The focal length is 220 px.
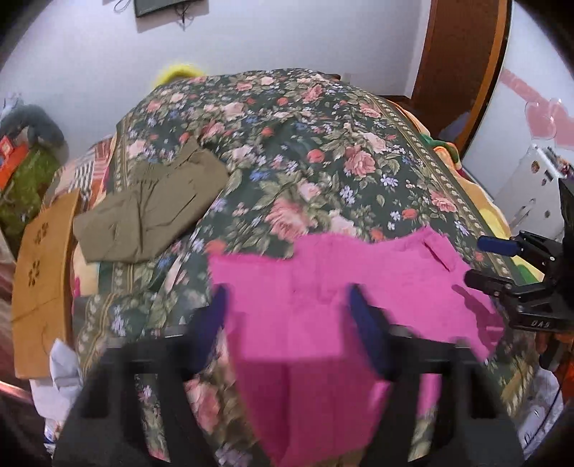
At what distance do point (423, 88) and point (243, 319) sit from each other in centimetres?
242.8

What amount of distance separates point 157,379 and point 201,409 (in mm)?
141

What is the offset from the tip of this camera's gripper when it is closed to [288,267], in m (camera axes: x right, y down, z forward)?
(0.001, -0.003, 0.063)

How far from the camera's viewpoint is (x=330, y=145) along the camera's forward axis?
0.327 meters

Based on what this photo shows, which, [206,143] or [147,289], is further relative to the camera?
[206,143]

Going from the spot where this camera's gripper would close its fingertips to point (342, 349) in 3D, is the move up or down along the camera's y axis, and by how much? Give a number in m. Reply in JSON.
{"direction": "down", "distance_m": 0.049}

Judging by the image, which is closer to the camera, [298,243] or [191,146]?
[298,243]

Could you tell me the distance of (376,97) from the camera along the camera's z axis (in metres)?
0.459

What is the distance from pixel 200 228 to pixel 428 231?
276mm

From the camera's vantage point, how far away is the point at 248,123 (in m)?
0.448

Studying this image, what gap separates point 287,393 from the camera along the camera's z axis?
4.62 inches

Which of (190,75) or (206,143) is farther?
(190,75)

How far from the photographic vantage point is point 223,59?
100.3 centimetres

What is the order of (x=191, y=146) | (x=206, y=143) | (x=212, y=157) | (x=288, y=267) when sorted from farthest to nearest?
(x=206, y=143) > (x=191, y=146) > (x=212, y=157) > (x=288, y=267)

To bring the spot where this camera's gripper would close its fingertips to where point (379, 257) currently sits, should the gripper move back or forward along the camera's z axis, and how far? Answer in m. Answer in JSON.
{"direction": "forward", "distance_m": 0.079}

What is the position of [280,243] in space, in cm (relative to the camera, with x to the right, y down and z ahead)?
(-0.9, 1.2, 23.0)

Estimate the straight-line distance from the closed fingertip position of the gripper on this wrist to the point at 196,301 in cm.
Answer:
12.1

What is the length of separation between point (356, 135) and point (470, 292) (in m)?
0.302

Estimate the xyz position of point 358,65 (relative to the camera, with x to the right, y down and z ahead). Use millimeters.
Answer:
(580, -1370, 1382)

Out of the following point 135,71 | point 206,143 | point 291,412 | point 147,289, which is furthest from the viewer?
point 135,71

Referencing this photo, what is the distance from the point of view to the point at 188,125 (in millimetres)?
440

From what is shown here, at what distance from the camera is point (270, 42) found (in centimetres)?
102.1

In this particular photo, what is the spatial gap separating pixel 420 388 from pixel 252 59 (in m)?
1.560

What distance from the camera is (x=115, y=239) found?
0.295m

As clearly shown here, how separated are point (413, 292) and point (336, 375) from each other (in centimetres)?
11.0

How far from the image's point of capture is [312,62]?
1.251 metres

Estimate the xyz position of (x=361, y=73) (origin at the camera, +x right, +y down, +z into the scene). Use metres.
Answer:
(0.626, -1.347, 1.459)
